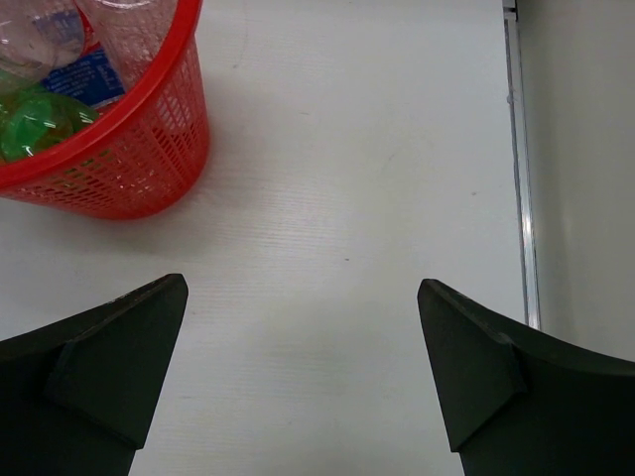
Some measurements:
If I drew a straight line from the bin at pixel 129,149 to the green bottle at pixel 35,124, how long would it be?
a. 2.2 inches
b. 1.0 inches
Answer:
a
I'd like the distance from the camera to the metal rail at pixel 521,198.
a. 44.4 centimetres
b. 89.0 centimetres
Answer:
a
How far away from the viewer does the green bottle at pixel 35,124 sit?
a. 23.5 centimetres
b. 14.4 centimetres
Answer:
a
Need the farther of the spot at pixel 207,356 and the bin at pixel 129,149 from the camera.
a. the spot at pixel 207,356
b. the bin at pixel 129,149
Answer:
a
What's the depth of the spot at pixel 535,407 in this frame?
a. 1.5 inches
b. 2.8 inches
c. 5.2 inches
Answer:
b
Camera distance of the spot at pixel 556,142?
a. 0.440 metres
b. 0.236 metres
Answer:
a
